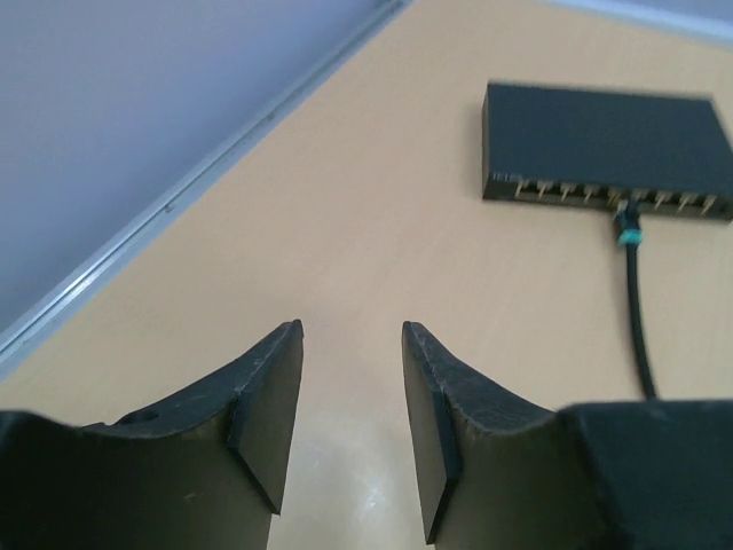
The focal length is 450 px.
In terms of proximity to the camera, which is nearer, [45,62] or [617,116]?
[45,62]

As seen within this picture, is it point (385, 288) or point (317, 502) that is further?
point (385, 288)

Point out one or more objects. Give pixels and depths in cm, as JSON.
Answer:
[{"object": "teal-tipped black plug", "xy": [627, 225], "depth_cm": 26.6}]

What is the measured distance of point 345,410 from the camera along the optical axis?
0.725 feet

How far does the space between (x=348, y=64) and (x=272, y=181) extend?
154 mm

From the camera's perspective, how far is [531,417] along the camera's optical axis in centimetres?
6.9

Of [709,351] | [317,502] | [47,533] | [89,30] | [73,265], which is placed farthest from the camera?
[73,265]

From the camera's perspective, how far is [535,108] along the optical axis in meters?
0.31

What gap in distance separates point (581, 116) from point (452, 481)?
31.2 centimetres

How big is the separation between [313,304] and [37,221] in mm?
181

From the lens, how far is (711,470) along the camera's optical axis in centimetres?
3.1

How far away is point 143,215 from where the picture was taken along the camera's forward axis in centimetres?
32.1

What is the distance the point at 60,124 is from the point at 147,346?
14.5 cm

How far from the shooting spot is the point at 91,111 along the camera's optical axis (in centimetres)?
27.6

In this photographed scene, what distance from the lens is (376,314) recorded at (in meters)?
0.25

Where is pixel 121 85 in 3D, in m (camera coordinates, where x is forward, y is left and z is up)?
(0.286, 0.160, 0.127)

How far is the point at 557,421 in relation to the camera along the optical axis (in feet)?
0.12

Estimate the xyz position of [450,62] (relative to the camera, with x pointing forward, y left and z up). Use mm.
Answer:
(392, -71, 193)
